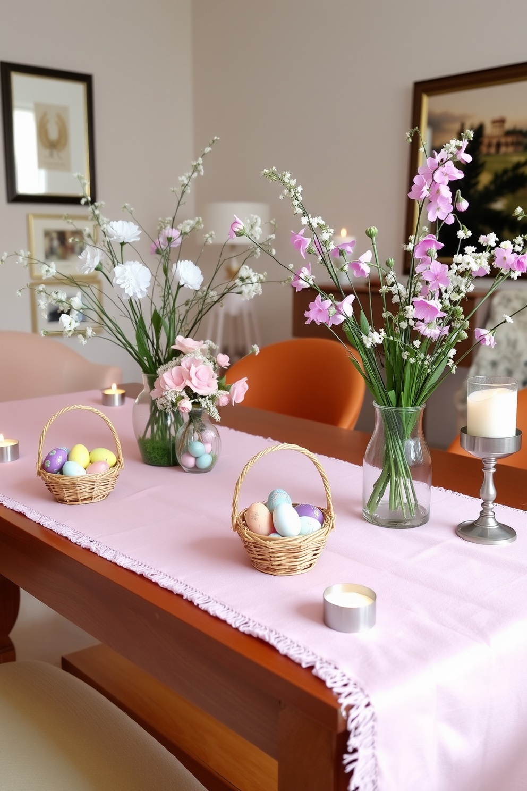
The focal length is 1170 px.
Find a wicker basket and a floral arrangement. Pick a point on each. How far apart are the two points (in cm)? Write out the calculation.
Wicker basket: pixel (289, 546), depth: about 174.1 cm
Floral arrangement: pixel (197, 379), depth: about 218.8 cm
Offset in the image plane: about 30.3 cm
Depth offset = 218.8 - 174.1 = 44.7 cm
Total distance = sqrt(offset in the image plane^2 + depth offset^2) = sqrt(30.3^2 + 44.7^2) = 54.0 cm
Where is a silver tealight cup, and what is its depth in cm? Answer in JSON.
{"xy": [349, 607], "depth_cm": 159.6}
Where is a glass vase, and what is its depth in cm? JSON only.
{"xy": [397, 470], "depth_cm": 195.3}
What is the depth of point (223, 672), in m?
1.62
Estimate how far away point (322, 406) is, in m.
3.24
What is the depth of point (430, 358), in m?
1.88
